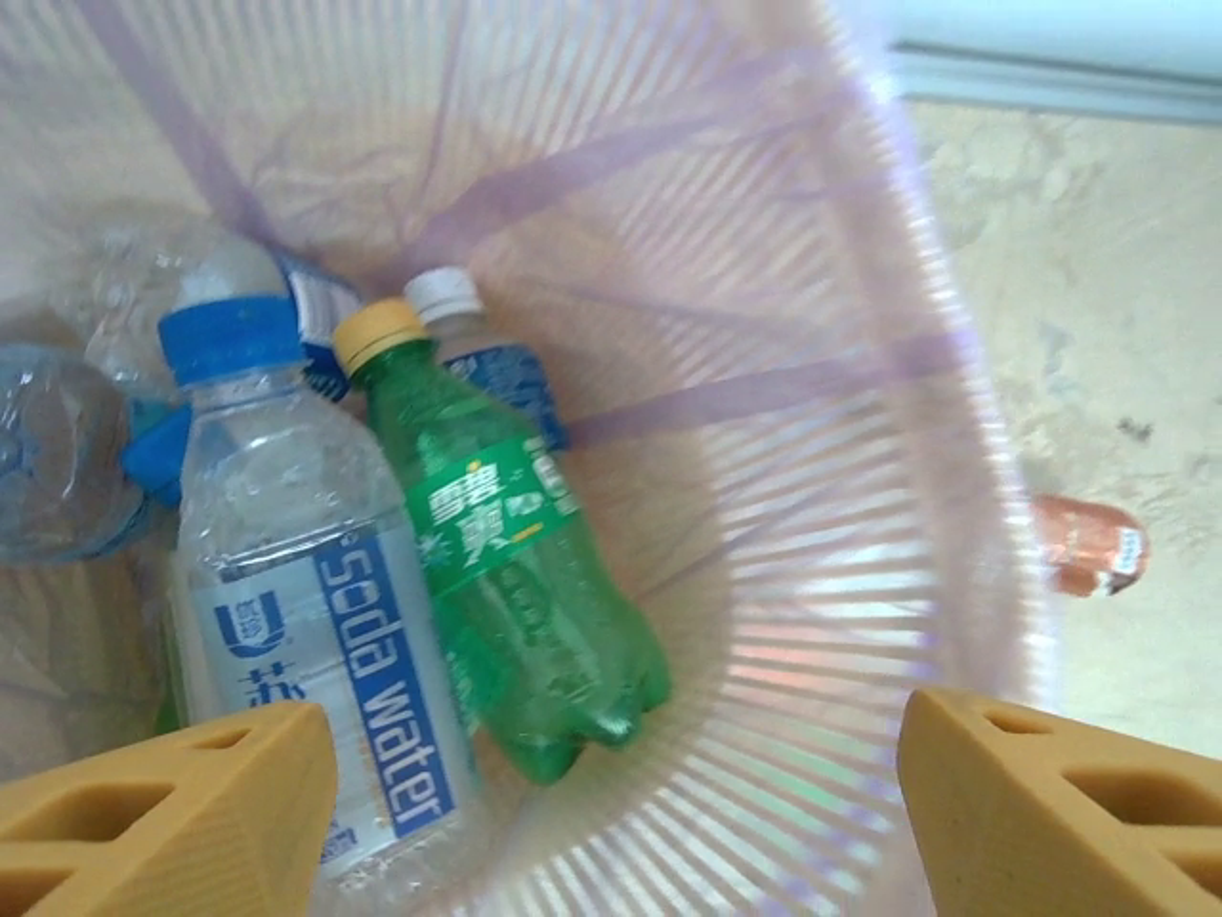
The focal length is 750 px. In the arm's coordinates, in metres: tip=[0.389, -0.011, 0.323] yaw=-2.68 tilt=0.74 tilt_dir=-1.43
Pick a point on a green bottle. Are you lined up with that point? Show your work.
Green bottle: pixel (505, 574)
Where the gripper would land if lowered straight down: (479, 671)
Error right in the picture ~ 0.005 m
Error up in the picture ~ 0.029 m
Picture right, in the arm's axes = (cos(yaw), sin(yaw)) = (cos(-2.68), sin(-2.68)) = (-0.895, -0.445)
Picture up, in the arm's axes = (-sin(yaw), cos(yaw)) = (0.445, -0.895)
Move = error right * picture right + error up * picture up = 0.005 * (-0.895, -0.445) + 0.029 * (0.445, -0.895) = (0.008, -0.028) m
Goal = tip + move = (0.389, -0.011) + (0.008, -0.028) = (0.397, -0.039) m
Distance to move = sqrt(0.008**2 + (-0.028)**2) = 0.029 m
Lined up (within 0.02 m)? 0.029 >= 0.02, so no
